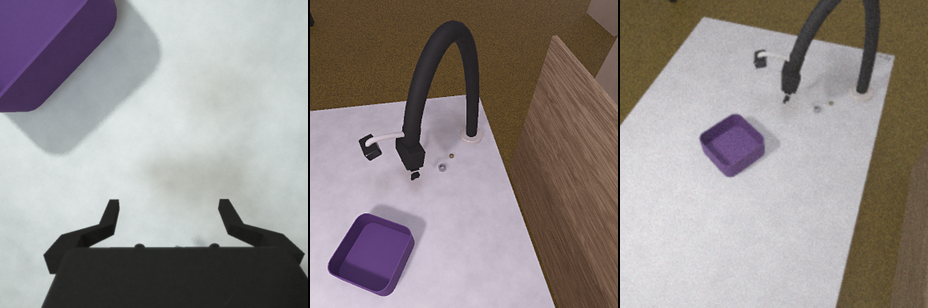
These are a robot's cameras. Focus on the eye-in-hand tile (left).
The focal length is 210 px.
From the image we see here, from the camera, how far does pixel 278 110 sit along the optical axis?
9.02 inches

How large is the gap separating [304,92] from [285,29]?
68 millimetres

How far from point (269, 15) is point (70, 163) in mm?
266

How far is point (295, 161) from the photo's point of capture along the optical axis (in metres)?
0.240

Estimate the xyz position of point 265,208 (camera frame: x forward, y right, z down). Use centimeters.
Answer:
(25.4, 13.5, 6.6)

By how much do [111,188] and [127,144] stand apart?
0.058 m

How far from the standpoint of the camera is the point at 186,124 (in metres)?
0.237

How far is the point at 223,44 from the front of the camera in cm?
21.8

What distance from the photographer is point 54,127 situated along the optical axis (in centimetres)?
24.6

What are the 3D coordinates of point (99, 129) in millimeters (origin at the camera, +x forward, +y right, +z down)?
(243, -63, -28)

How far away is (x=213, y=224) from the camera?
0.859 ft

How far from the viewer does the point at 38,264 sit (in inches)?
11.28

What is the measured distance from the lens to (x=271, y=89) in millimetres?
225

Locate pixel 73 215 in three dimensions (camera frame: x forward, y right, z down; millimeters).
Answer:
(268, -101, 77)

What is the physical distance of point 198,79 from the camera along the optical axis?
0.227 meters
